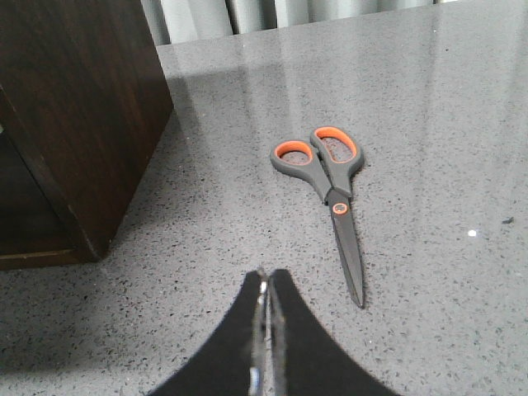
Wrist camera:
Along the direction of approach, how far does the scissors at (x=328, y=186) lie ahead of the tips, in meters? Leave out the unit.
0.205
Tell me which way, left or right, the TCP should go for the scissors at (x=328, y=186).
right
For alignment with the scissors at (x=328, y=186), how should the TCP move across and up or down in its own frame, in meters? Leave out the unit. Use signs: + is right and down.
0.052, 0.040
